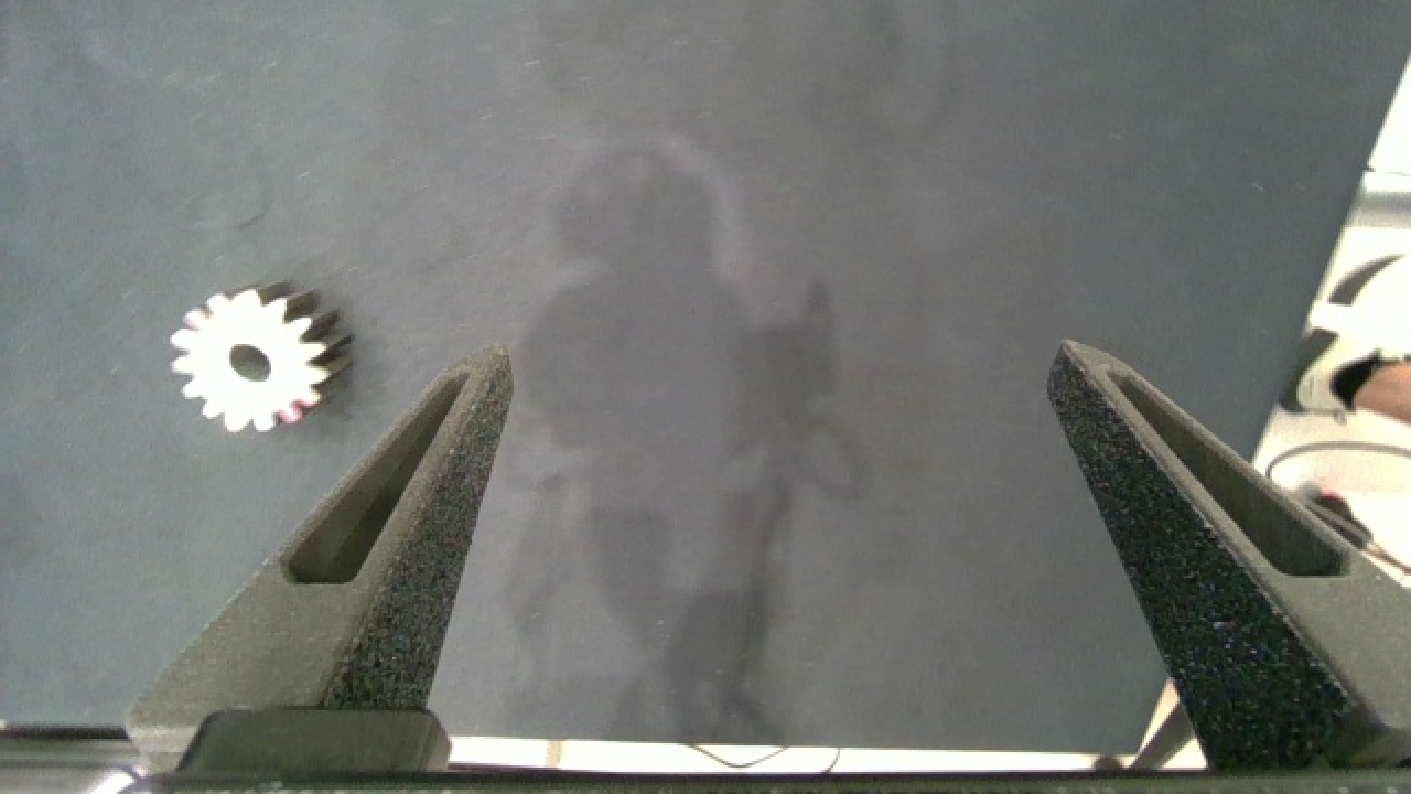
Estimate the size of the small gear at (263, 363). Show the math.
Actual span ≈ 4.9 cm
Opposite edges: (226, 294), (295, 420)
Span in the image = √((295 − 226)² + (420 − 294)²) = 144 px
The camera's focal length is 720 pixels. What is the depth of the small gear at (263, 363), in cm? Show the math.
Distance = focal length × actual span ÷ span in the image = 720 × 4.9 ÷ 144 = 24.5 cm
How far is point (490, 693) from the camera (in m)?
0.338
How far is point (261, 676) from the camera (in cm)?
6.6
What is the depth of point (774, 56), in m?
0.271
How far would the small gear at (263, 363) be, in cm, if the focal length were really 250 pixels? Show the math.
Distance = focal length × actual span ÷ span in the image = 250 × 4.9 ÷ 144 = 8.5 cm
